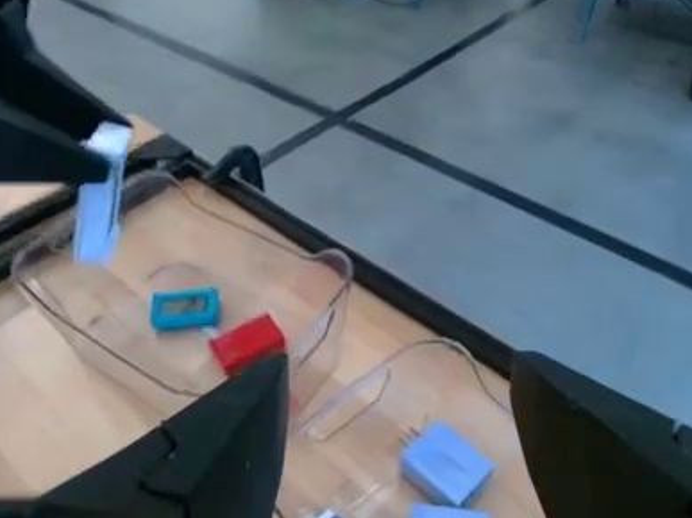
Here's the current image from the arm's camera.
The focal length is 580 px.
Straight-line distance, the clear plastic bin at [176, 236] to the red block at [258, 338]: 0.199 m.
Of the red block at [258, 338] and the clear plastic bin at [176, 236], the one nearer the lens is the red block.
